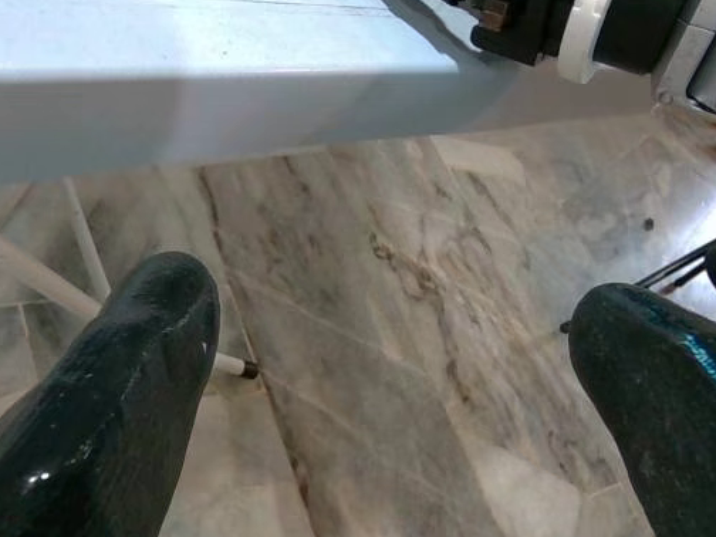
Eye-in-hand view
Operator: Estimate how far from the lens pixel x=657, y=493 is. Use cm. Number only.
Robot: 7.6
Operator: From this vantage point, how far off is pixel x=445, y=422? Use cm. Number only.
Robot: 98.1
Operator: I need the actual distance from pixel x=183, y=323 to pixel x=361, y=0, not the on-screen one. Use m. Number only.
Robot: 0.173
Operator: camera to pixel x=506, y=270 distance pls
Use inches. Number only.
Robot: 48.4
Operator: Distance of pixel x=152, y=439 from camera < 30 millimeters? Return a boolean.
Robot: false
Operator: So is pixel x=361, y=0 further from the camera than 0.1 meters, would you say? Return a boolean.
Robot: true
